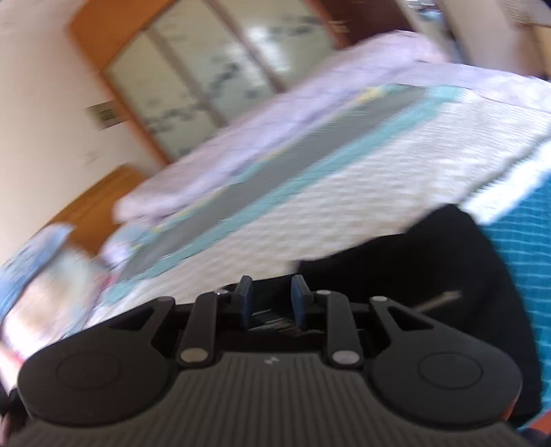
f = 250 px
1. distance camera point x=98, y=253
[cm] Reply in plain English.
Roughly 113.9 cm from the viewpoint.
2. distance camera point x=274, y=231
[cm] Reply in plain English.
Roughly 46.1 cm from the viewpoint.
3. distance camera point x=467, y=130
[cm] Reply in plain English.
Roughly 30.2 cm from the viewpoint.
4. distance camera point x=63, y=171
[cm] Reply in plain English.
Roughly 133.8 cm from the viewpoint.
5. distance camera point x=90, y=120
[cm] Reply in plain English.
Roughly 169.4 cm from the viewpoint.
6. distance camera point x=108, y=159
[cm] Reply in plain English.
Roughly 176.8 cm from the viewpoint.
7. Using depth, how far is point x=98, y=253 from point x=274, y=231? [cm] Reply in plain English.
It comes to 114.8 cm.
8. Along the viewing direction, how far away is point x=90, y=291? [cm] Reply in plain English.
Around 85.0 cm.
